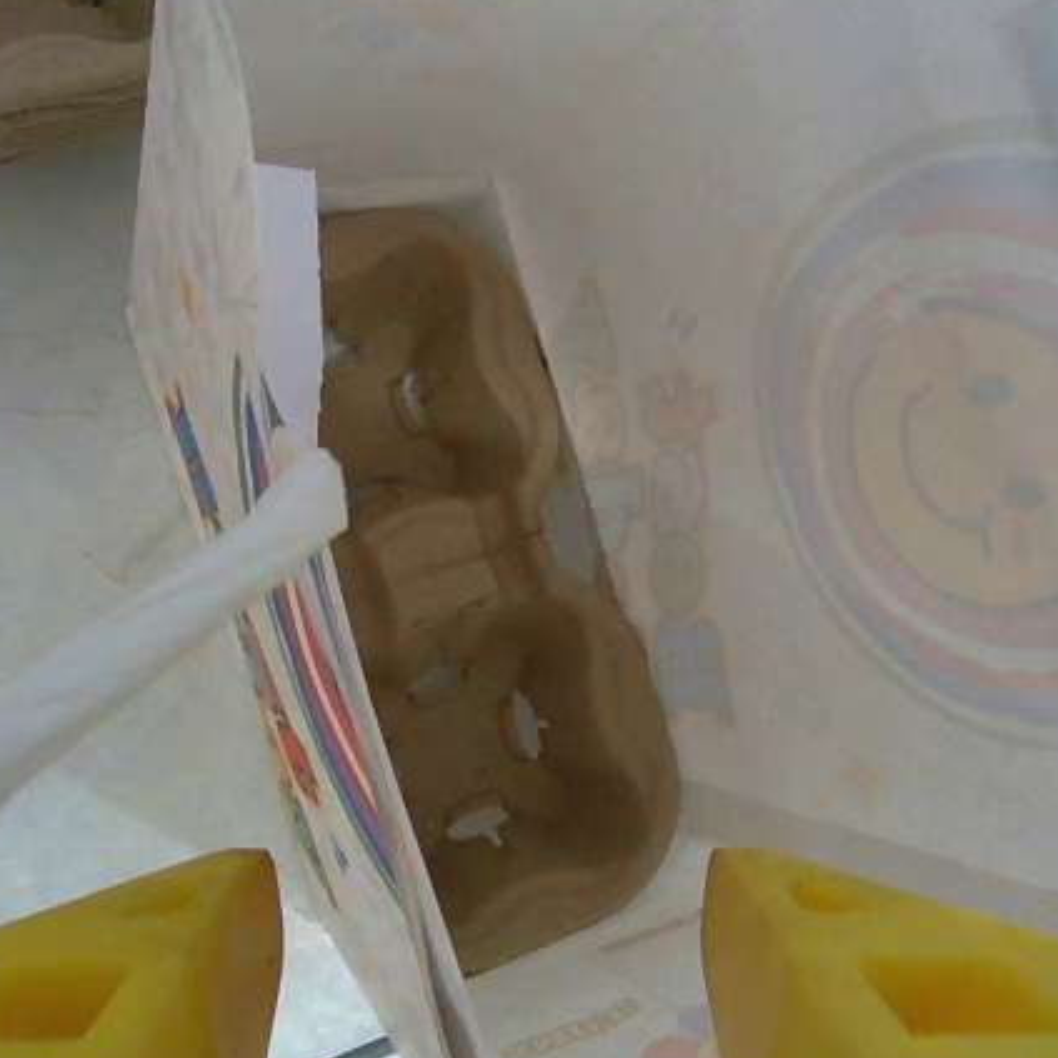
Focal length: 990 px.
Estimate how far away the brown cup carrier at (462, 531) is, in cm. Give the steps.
Physical size ≈ 21.9 cm
Edges: (359, 213), (590, 927)
Size in pixels = sqrt((590 - 359)^2 + (927 - 213)^2) = 750 px
Depth = focal length * physical size / size in pixels = 990 * 21.9 / 750 = 28.9 cm
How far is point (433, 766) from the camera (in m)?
0.311
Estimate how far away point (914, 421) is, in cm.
19.4
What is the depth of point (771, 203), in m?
0.209
